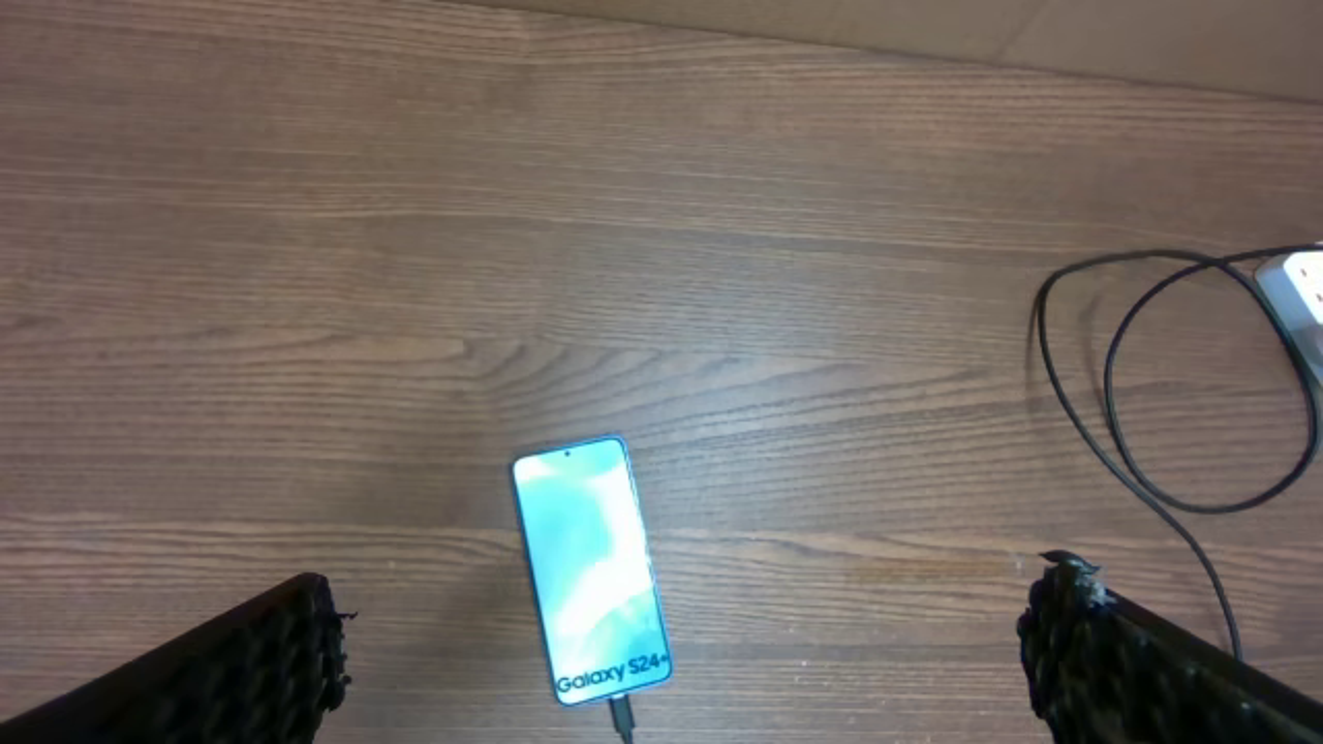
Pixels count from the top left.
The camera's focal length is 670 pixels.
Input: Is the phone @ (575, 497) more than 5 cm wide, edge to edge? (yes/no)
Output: Yes
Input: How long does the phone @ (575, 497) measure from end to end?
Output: 15.5 cm
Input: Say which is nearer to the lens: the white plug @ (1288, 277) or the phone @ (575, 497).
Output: The phone
